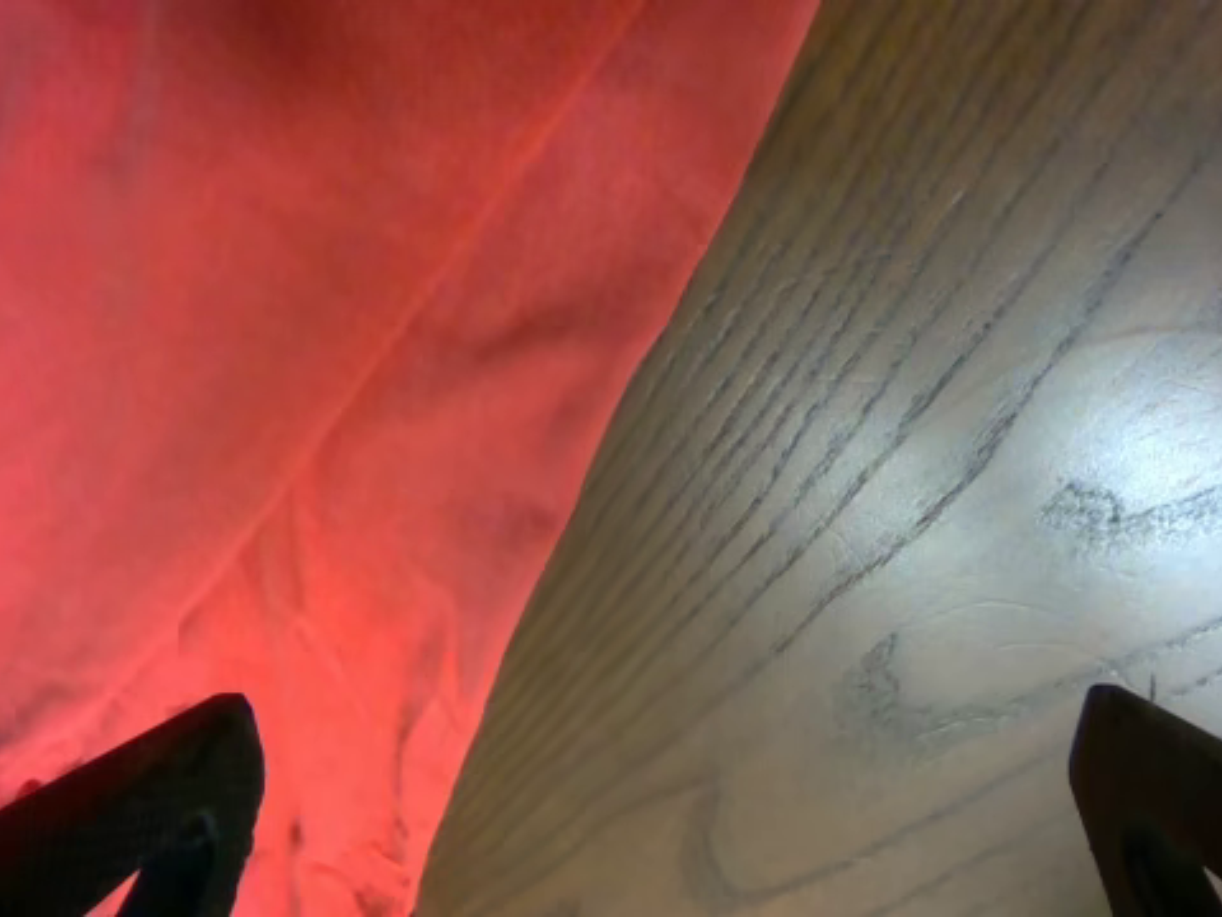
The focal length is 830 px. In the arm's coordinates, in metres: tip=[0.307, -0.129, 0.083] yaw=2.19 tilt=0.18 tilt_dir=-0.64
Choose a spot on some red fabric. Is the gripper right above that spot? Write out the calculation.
Red fabric: at (278, 240)
Spot straight below the gripper: (739, 414)
Offset right in the image ≈ -0.102 m
Offset up in the image ≈ 0.033 m
Image right, in the arm's axes = (cos(yaw), sin(yaw)) = (cos(2.19), sin(2.19)) = (-0.580, 0.814)
Image up, in the arm's axes = (-sin(yaw), cos(yaw)) = (-0.814, -0.580)
Move = offset right × image right + offset up × image up = -0.102 × (-0.580, 0.814) + 0.033 × (-0.814, -0.580) = (0.032, -0.102) m
Goal = tip + move = (0.307, -0.129) + (0.032, -0.102) = (0.339, -0.231) m
Distance to move = √(0.032² + (-0.102)²) = 0.107 m
Lined up (within 0.02 m)? 0.107 ≥ 0.02, so no
